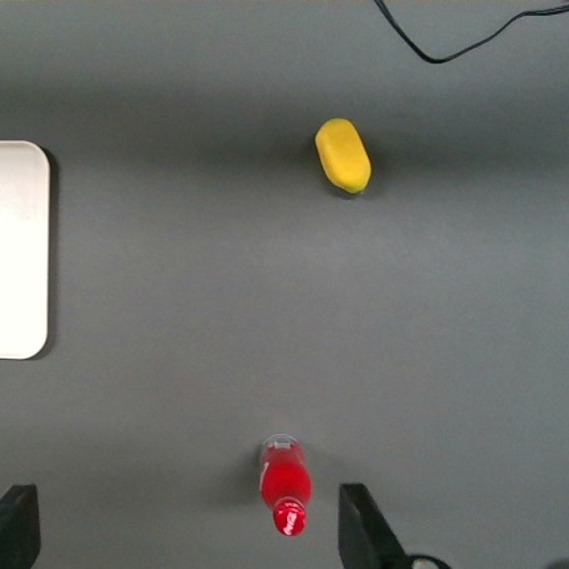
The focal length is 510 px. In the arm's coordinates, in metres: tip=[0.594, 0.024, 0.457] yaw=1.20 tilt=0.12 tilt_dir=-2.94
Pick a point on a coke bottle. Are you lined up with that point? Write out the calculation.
Coke bottle: at (286, 484)
Where the gripper would land: (235, 351)
Gap right in the image ≈ 0.051 m
Gap up in the image ≈ -0.117 m
Image right, in the arm's axes = (cos(yaw), sin(yaw)) = (cos(1.20), sin(1.20)) = (0.362, 0.932)
Image up, in the arm's axes = (-sin(yaw), cos(yaw)) = (-0.932, 0.362)
Move = gap right · image right + gap up · image up = 0.051 · (0.362, 0.932) + (-0.117) · (-0.932, 0.362) = (0.128, 0.005) m
Goal = tip + move = (0.594, 0.024) + (0.128, 0.005) = (0.722, 0.029) m
Length of the move = √(0.128² + 0.005²) = 0.128 m
Lined up (within 0.02 m)? 0.128 ≥ 0.02, so no
